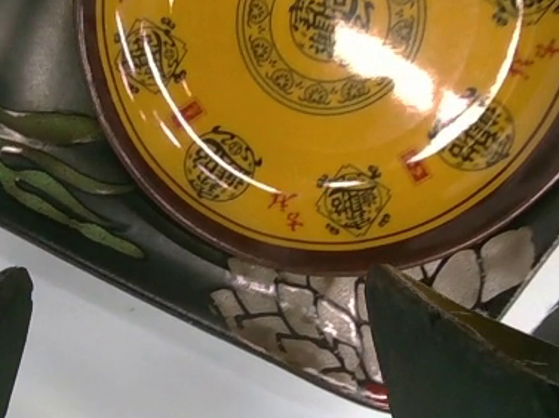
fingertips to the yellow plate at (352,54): 8.6 cm
